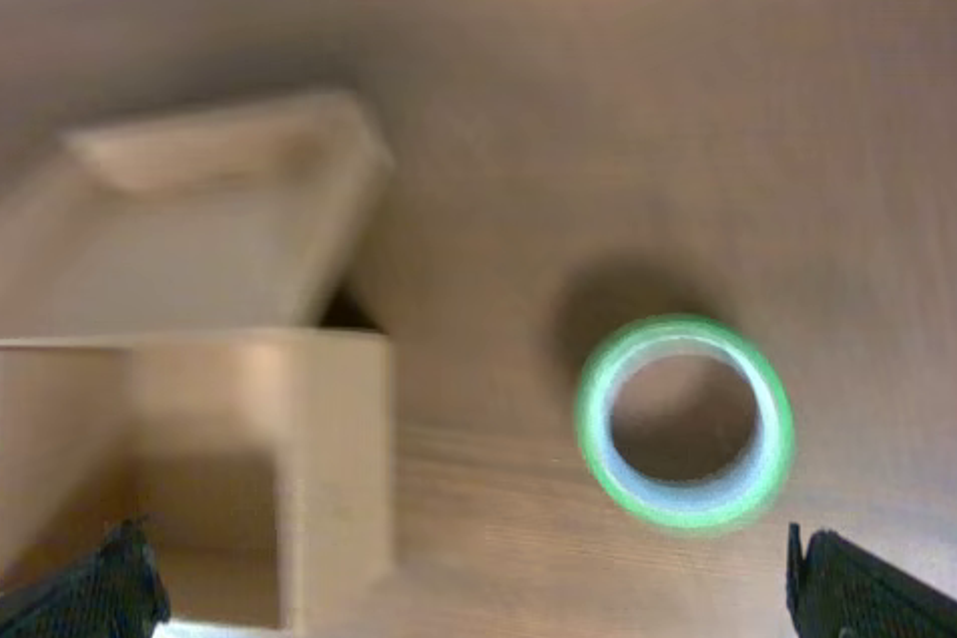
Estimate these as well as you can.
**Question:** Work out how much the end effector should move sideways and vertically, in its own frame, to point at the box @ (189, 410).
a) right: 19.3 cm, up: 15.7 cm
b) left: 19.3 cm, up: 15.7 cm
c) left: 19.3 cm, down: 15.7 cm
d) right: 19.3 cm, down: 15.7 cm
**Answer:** c)

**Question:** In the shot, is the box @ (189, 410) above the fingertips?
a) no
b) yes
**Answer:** b)

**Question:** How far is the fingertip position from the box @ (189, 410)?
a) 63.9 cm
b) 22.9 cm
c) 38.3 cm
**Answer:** c)

